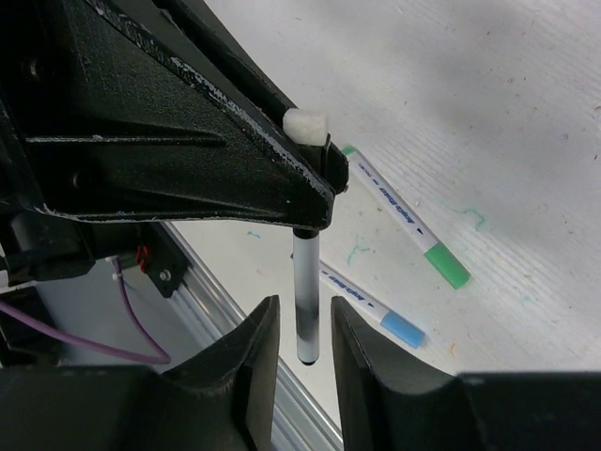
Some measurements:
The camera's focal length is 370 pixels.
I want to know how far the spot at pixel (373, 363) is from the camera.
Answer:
7.7 centimetres.
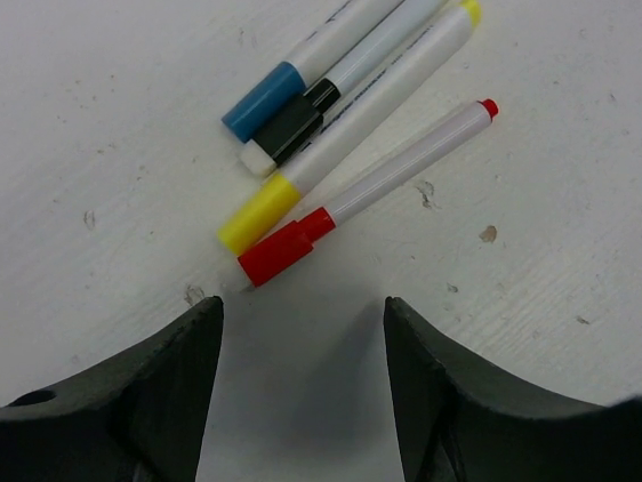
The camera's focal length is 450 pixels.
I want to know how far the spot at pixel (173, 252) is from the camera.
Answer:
15.9 centimetres.
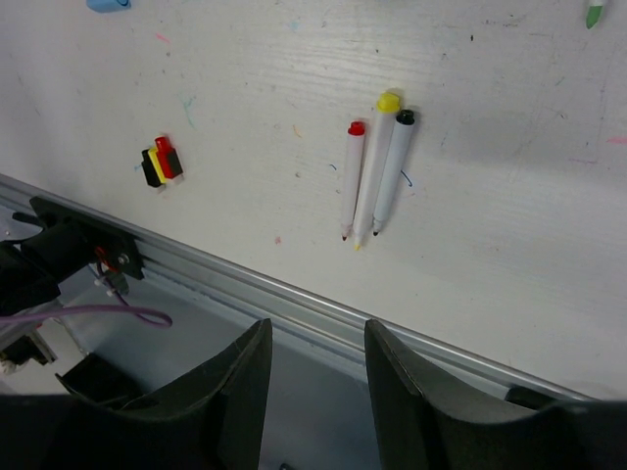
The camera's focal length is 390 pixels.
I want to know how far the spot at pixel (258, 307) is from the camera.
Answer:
39.9 centimetres.
